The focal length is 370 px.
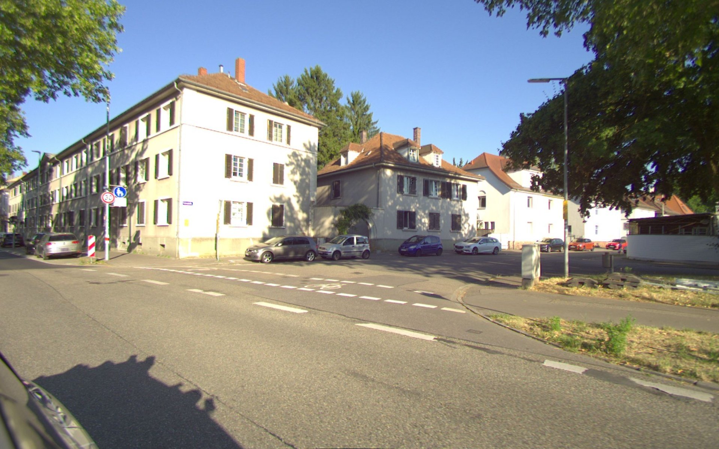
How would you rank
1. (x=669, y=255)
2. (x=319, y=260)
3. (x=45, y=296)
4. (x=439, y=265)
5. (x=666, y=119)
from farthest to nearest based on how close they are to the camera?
(x=669, y=255) > (x=319, y=260) > (x=439, y=265) > (x=666, y=119) > (x=45, y=296)

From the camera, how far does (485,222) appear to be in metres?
43.6

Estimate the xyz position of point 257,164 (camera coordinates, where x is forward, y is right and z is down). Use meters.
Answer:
(24.76, -6.39, -3.81)

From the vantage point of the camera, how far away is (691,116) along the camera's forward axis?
11.5 meters

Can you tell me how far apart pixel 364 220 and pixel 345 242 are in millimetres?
8633

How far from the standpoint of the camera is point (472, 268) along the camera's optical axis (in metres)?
17.1

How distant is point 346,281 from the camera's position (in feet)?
37.8

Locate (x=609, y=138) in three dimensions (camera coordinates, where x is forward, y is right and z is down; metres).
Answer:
(11.88, 8.12, -2.61)

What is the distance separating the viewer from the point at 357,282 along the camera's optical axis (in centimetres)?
1141

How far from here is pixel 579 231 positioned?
52.8 meters

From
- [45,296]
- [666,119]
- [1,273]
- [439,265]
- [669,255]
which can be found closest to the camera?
[45,296]

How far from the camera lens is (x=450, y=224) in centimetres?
3497

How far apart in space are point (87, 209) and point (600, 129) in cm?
3890

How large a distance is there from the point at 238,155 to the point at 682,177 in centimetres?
2396

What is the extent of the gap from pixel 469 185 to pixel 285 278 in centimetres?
2868

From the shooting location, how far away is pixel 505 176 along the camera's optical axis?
42879 mm

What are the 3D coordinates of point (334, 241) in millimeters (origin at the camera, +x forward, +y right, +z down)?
(23324, -1240, 1100)

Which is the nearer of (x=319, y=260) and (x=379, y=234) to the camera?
(x=319, y=260)

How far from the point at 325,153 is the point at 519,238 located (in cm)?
2449

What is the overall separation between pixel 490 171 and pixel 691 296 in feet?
118

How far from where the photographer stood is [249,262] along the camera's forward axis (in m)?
20.1

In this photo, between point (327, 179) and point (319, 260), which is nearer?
point (319, 260)

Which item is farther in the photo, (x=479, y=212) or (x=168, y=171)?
(x=479, y=212)
